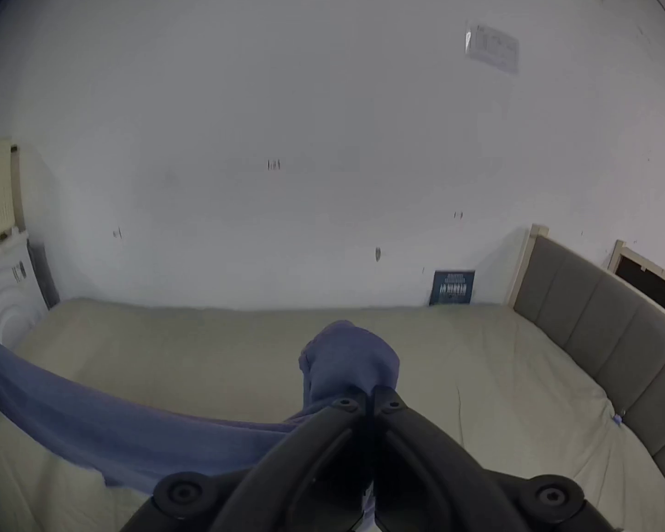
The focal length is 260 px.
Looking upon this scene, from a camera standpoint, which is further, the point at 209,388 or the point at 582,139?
the point at 582,139

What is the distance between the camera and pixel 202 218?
788 mm

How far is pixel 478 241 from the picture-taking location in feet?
2.777

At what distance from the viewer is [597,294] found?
46.8cm

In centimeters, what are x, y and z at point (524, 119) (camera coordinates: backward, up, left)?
(-66.1, 54.0, -65.3)

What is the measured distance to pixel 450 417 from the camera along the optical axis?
1.499 feet

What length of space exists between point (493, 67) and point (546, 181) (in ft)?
1.591

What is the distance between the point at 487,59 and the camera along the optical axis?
586mm

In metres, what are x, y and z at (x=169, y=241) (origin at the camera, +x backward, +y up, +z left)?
(-0.810, 0.087, 0.570)

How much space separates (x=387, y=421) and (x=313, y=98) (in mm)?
797

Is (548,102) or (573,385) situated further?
(548,102)

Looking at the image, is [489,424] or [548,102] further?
[548,102]

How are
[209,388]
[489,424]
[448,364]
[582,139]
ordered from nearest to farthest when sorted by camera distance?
[489,424] < [209,388] < [448,364] < [582,139]

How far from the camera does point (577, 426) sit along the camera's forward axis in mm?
337

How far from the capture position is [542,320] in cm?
68.6

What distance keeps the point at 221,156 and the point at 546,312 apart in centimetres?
116.8

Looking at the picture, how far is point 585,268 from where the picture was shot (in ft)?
1.723

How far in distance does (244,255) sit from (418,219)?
1.903 ft

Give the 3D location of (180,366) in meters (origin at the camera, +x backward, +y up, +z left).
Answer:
(-0.587, -0.253, 0.405)

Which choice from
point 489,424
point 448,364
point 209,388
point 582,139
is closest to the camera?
point 489,424

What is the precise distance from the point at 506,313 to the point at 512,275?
0.191 metres

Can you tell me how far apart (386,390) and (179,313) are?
3.008 feet

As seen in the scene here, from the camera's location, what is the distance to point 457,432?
41.8cm
